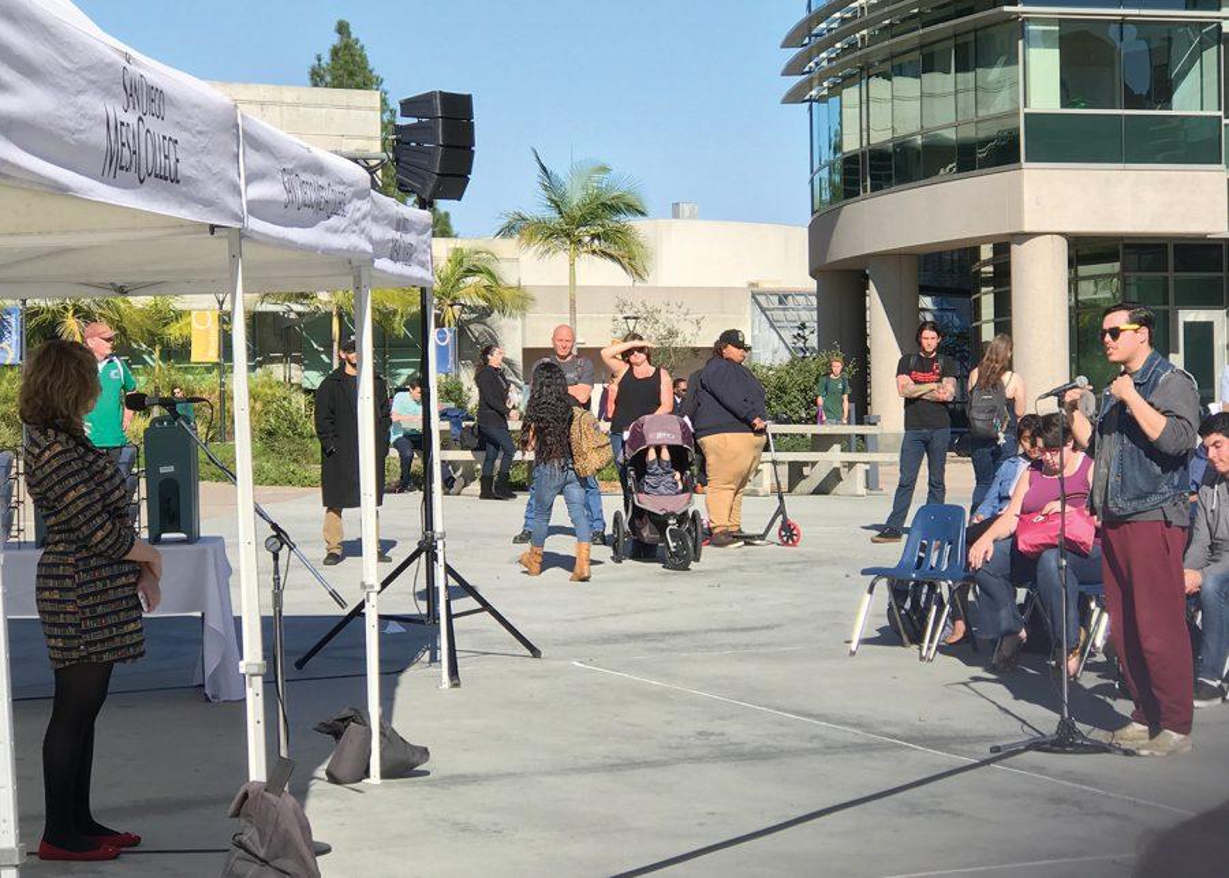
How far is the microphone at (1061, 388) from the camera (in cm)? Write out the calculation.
Edge pixels: (1038, 396), (1088, 381)
Physical span across the line of sight ≈ 25.3 cm
Span in pixels = √((1088 − 1038)² + (396 − 381)²) = 52 px
Focal length ≈ 1590 px
Depth = focal length × physical span ÷ span in pixels = 1590 × 25.3 ÷ 52 = 773.6 cm
